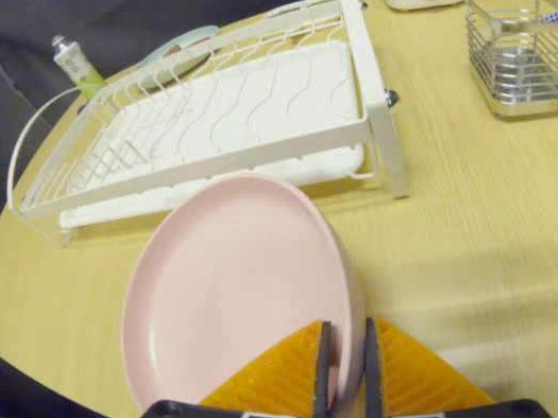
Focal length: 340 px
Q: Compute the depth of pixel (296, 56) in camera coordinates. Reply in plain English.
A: Roughly 38.5 centimetres from the viewpoint.
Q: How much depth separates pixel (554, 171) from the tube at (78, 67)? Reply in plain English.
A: 37.9 centimetres farther.
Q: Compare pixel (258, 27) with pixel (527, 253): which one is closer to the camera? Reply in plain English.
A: Pixel (527, 253), it seems.
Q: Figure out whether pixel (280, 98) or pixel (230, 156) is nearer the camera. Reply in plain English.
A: Looks like pixel (230, 156).
